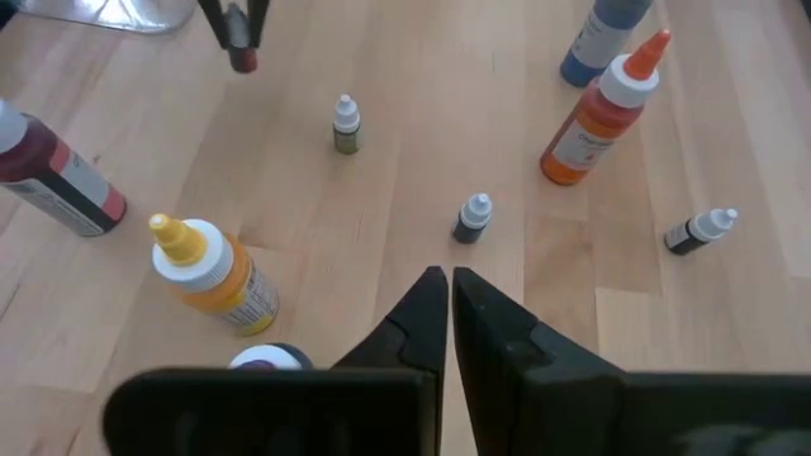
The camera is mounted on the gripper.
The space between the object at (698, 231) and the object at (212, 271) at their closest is 25.9 cm.
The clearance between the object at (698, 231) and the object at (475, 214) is 13.5 cm.
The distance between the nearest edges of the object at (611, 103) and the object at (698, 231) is 6.9 cm.
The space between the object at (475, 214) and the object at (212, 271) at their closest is 11.5 cm.
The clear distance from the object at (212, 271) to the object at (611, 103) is 19.8 cm.
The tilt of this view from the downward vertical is 26 deg.
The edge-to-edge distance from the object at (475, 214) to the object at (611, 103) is 7.1 cm.
